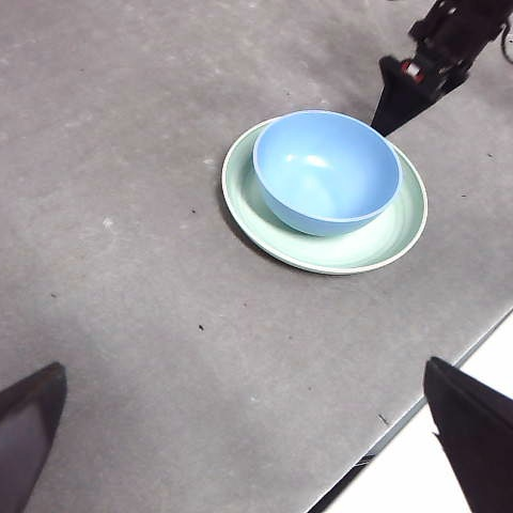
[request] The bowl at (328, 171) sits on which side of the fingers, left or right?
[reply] Right
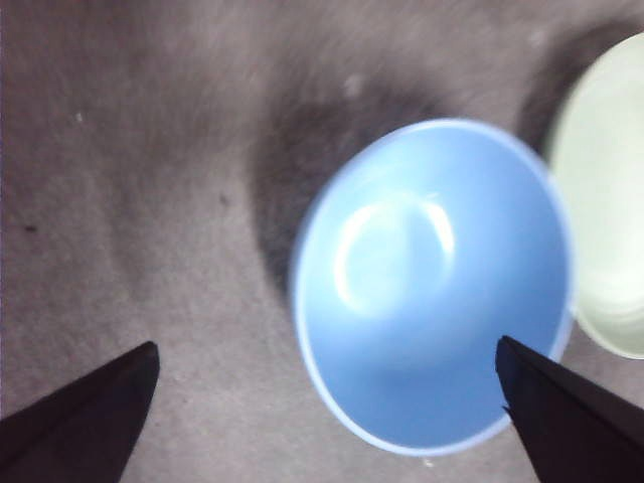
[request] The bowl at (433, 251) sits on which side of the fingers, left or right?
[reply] Right
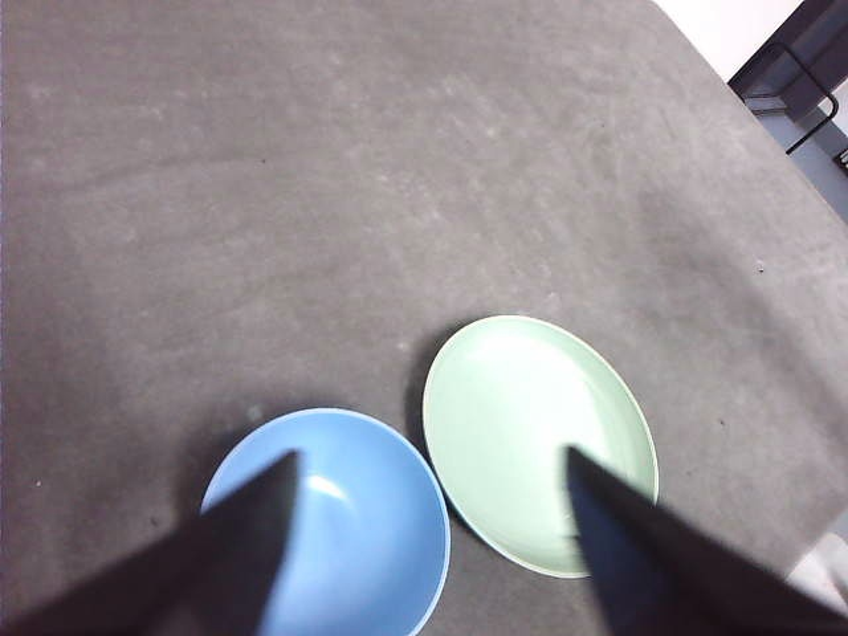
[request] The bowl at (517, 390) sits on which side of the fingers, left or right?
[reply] Right
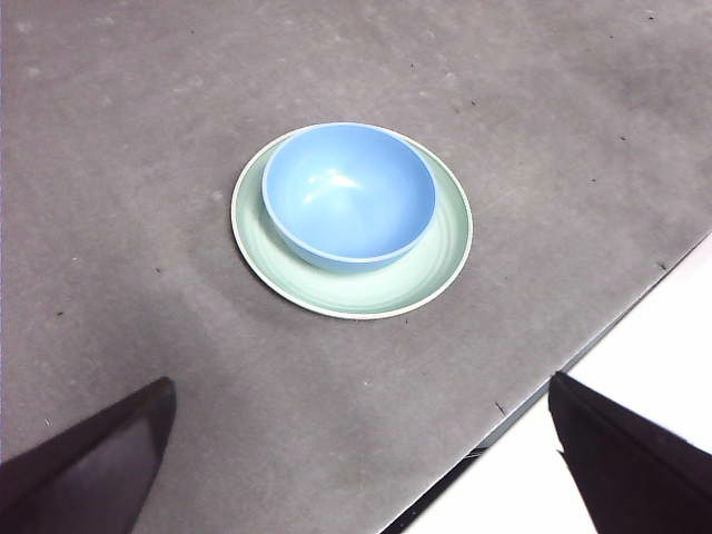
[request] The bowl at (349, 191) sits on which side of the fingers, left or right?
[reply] Left
